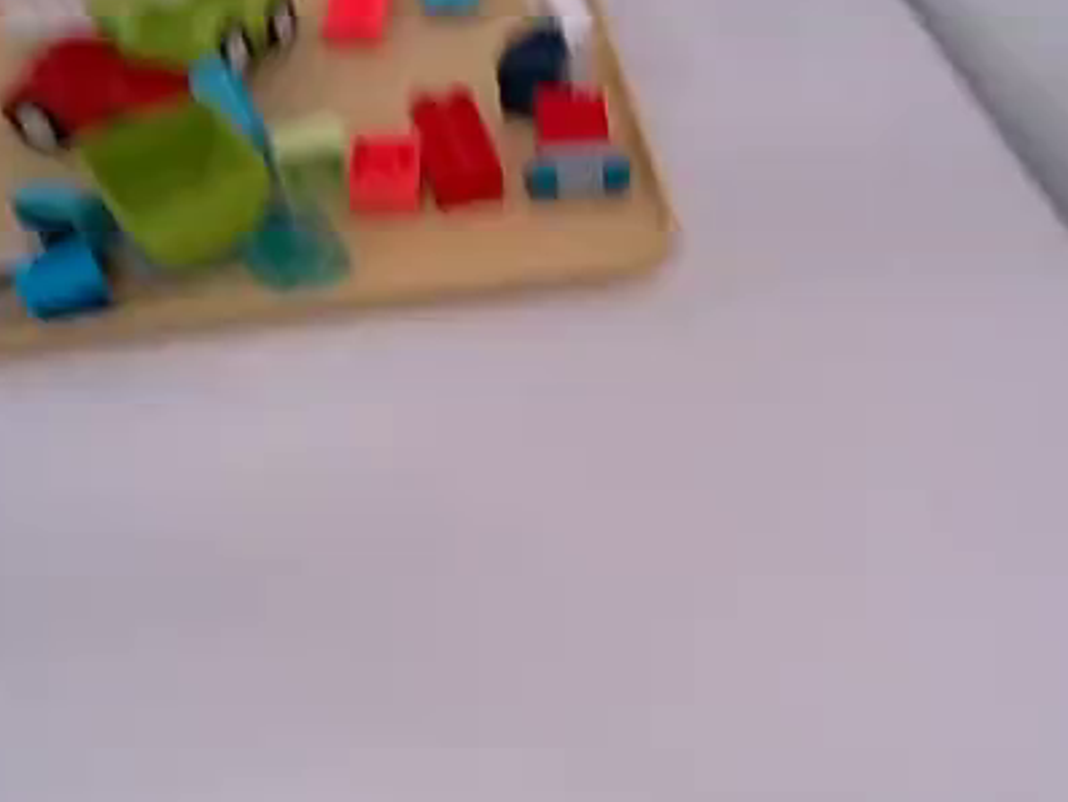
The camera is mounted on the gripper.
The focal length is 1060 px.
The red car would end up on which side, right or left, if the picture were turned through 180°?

Right

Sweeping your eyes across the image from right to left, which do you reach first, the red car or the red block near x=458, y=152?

The red block

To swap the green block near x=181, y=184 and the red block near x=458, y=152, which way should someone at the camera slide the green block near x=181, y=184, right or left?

Right

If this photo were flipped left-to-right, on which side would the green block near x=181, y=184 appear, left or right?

Right

